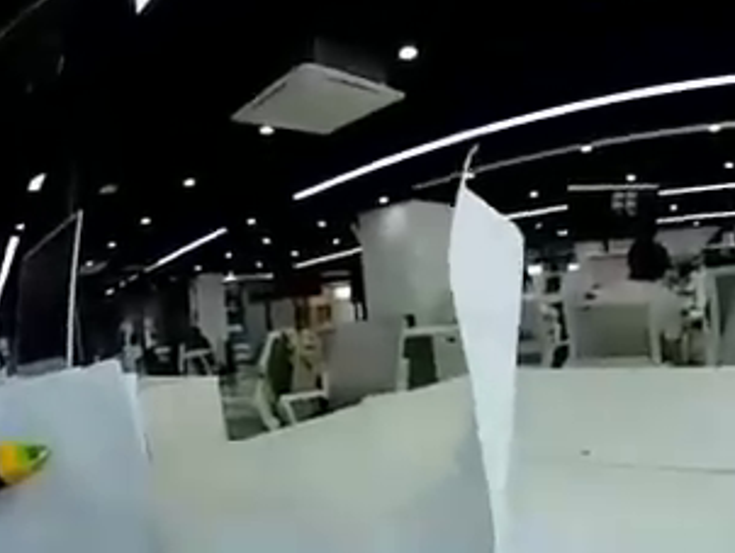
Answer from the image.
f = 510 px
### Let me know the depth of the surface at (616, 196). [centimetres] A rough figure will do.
284 cm

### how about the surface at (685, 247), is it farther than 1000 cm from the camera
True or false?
false

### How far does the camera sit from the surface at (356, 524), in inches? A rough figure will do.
15 in

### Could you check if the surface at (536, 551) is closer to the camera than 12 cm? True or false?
false

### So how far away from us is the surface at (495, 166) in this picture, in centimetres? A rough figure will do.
575 cm

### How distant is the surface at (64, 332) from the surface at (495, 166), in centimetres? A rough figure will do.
555 cm

